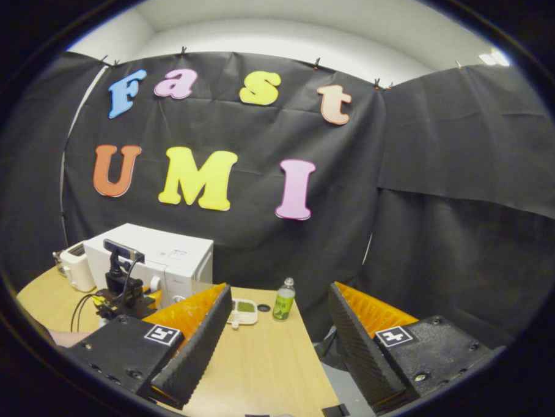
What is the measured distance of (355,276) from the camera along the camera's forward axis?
3.441 ft

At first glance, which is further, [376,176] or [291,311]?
[376,176]

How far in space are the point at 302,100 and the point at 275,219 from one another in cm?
71.5

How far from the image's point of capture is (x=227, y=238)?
2.970ft

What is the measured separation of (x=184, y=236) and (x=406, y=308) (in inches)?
41.92

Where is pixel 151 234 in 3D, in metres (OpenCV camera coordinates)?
(-0.504, 0.117, 0.658)

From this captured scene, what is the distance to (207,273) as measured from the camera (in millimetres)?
680

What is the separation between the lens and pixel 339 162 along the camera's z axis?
3.042ft

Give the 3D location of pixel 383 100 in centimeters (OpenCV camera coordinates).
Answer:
(65.6, -75.9, 90.2)

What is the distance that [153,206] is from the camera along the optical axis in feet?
2.727

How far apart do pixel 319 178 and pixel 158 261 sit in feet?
2.570

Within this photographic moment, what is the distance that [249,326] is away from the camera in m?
0.555

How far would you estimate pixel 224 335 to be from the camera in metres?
0.486

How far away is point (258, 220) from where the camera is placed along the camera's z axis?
0.913 meters

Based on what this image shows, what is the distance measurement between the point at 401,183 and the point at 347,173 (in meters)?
0.294

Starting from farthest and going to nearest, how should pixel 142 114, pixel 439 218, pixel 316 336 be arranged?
pixel 316 336 > pixel 142 114 > pixel 439 218

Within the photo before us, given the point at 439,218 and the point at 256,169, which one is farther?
the point at 256,169

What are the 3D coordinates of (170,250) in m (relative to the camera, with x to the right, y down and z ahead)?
(-0.353, 0.157, 0.566)

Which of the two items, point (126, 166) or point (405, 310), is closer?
point (405, 310)

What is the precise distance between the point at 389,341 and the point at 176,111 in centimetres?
111.3

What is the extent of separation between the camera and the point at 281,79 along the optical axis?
84.6 cm

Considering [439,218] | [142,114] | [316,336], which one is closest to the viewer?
[439,218]

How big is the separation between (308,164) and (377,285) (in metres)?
0.819
